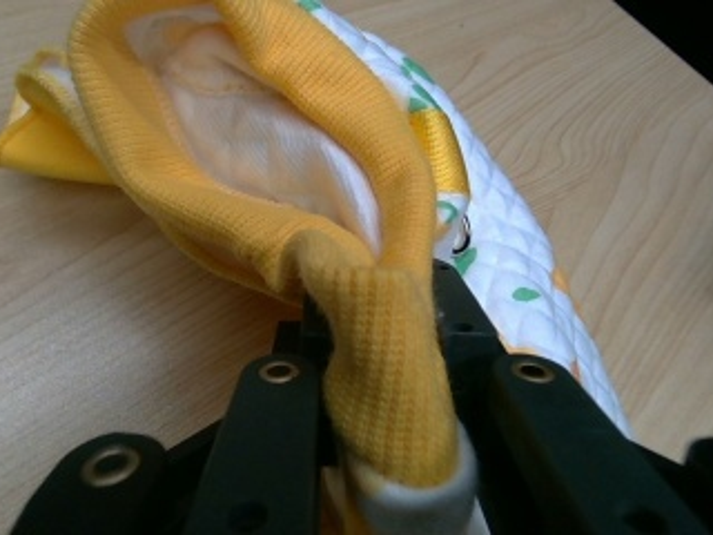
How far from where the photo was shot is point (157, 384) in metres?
0.146

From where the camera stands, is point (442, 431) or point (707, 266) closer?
point (442, 431)

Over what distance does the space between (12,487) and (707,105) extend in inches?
16.72

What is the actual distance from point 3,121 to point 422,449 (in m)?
0.191

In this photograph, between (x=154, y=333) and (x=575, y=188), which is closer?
(x=154, y=333)

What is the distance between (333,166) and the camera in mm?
87

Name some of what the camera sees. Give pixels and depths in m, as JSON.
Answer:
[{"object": "garment", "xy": [304, 143], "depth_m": 0.089}, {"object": "ribbed yellow hem", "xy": [382, 335], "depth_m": 0.063}]

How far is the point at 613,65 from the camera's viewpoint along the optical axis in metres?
0.323

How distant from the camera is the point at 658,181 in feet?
0.912

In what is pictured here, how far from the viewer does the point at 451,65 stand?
0.268m

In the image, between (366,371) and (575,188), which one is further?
(575,188)

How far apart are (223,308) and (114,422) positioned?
4.8cm

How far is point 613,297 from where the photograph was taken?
0.738 ft

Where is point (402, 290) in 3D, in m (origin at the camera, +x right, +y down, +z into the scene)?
(0.006, 0.003, 0.064)

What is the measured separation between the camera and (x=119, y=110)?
84mm

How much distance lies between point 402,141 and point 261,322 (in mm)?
99

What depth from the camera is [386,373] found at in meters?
0.063

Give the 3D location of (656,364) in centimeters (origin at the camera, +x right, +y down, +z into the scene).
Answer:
(12.8, 4.2, 21.4)
